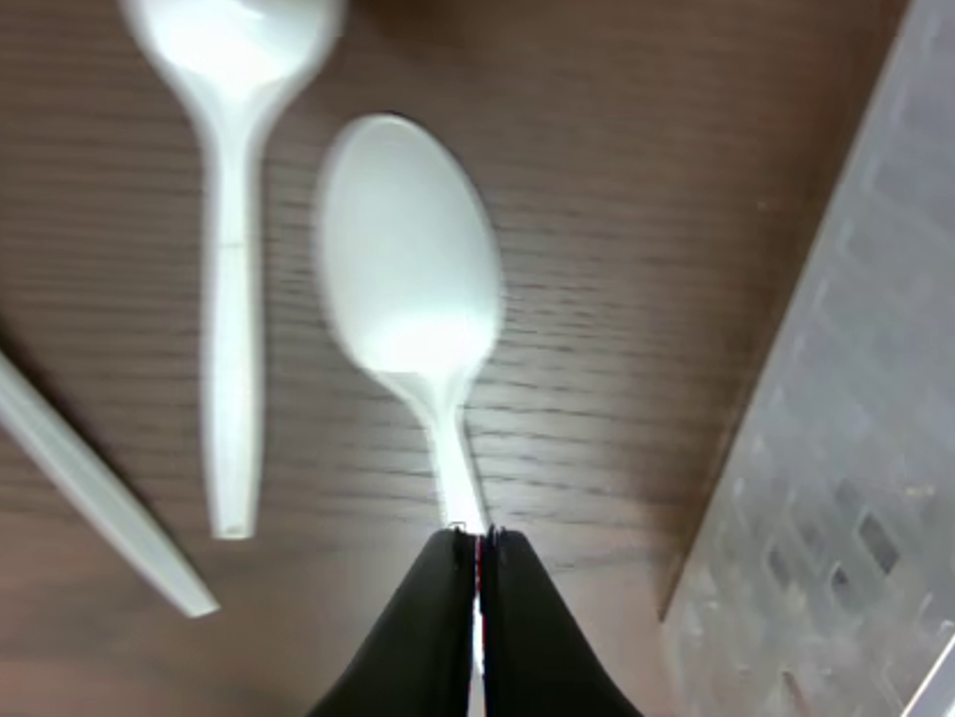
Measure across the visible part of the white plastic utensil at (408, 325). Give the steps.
Physical size ~ 3.7 cm
Endpoints: (334, 332), (501, 317)
Size in the image = sqrt((501 - 334)**2 + (332 - 317)**2) = 168 px
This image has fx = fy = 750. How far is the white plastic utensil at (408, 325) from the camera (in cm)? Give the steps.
Depth = focal length * physical size / size in the image = 750 * 3.7 / 168 = 16.5 cm
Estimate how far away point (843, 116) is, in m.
0.154
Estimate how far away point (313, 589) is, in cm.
20.1
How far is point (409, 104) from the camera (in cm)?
14.6
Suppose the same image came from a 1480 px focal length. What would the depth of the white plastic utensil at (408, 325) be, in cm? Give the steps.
Depth = focal length * physical size / size in the image = 1480 * 3.7 / 168 = 32.6 cm
